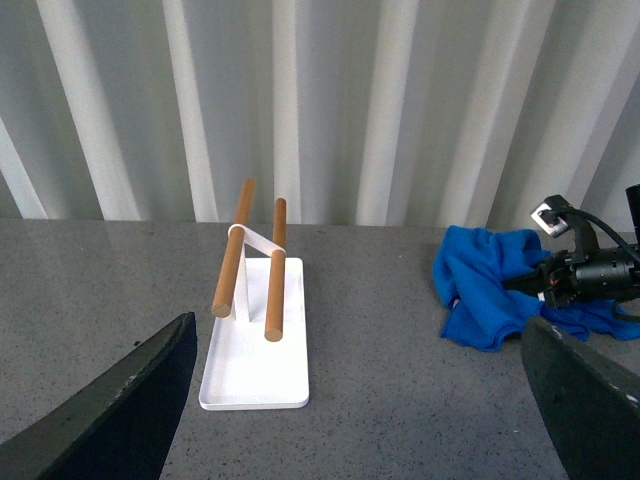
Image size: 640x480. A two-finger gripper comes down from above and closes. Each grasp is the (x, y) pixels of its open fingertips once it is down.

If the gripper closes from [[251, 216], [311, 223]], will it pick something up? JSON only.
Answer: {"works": false, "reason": "off_balance"}

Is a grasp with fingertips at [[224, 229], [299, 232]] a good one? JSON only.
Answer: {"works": true}

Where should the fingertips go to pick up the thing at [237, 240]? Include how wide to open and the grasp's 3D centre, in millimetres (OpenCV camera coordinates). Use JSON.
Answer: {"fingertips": [[223, 243], [293, 226]], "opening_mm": 86, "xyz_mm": [-68, -13, 457]}

